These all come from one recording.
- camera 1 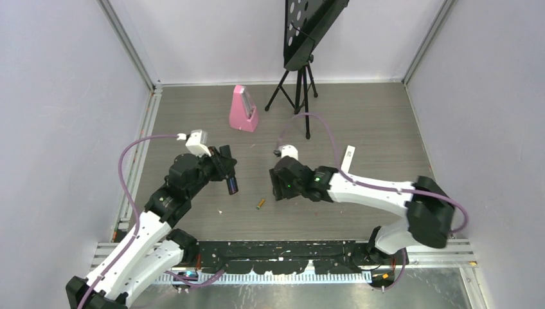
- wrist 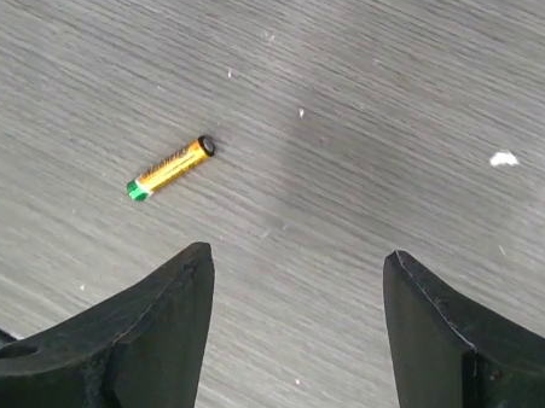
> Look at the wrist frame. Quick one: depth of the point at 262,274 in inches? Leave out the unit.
9.4
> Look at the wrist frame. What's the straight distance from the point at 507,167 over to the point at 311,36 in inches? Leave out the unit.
3.7
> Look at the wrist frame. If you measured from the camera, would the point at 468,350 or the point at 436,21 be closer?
point at 468,350
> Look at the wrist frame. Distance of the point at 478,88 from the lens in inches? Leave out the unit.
7.7
